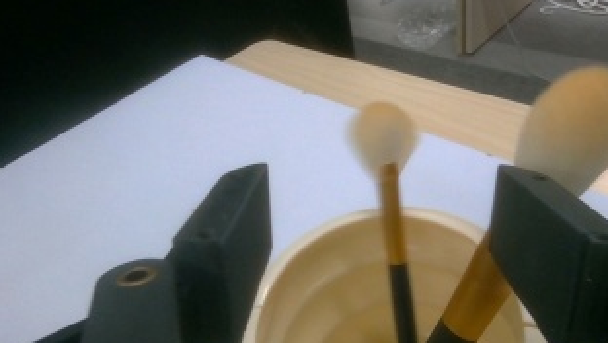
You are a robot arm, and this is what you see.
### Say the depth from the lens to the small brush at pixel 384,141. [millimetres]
141 mm.

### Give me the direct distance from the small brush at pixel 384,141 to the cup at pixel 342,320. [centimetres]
8.9 cm.

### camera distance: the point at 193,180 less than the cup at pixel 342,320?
No.

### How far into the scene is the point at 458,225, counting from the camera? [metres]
0.144 m.

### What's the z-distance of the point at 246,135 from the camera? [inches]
15.5 in.

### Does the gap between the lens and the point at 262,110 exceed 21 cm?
Yes.

